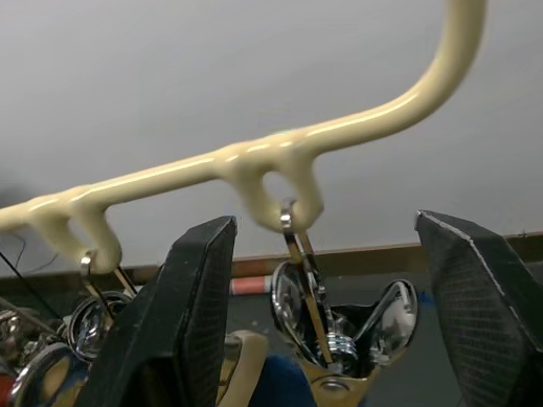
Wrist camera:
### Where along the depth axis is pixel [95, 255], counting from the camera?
About 13.2cm.

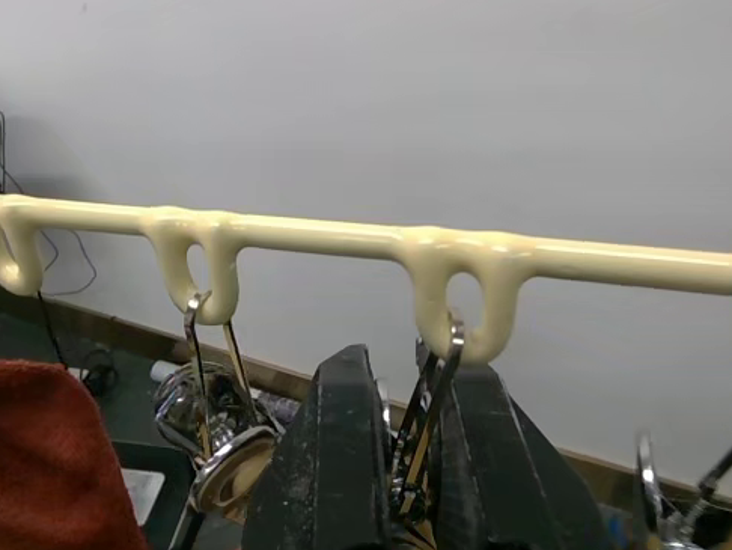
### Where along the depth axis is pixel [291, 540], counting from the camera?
About 5.9cm.

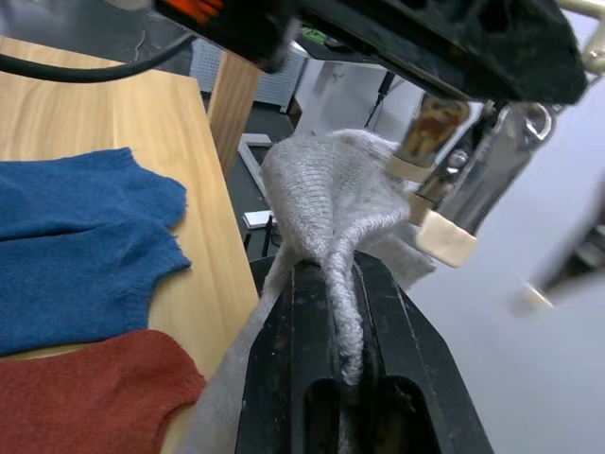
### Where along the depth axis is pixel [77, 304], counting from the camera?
About 23.7cm.

